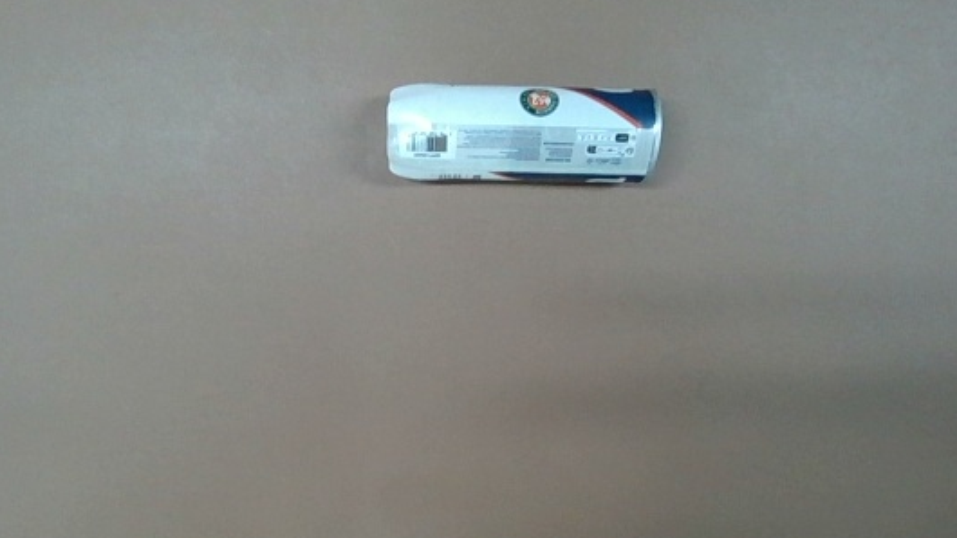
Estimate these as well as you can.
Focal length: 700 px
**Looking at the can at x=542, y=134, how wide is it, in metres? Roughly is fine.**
roughly 0.07 m

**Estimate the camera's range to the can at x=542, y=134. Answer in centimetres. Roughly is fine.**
About 54 cm.

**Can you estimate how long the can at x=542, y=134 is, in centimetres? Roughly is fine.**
21 cm end to end.

